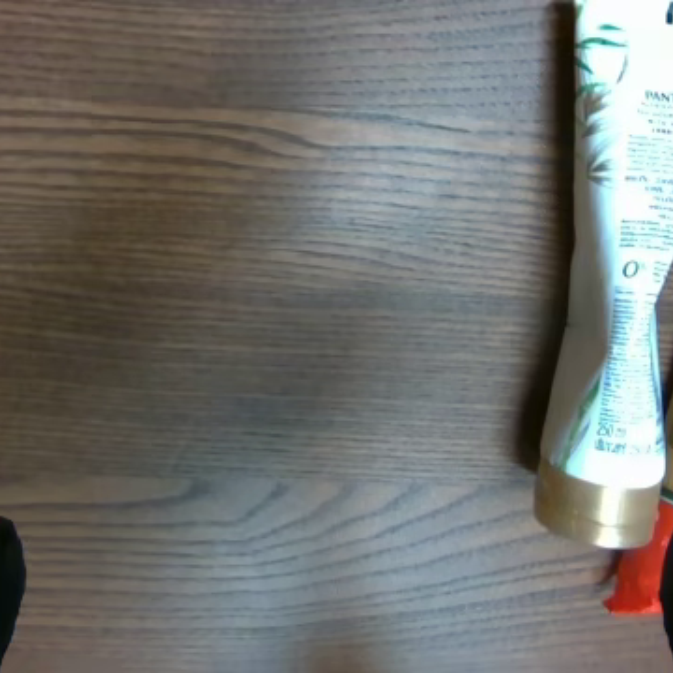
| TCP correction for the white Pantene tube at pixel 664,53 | Right: 12 cm, then up: 7 cm |
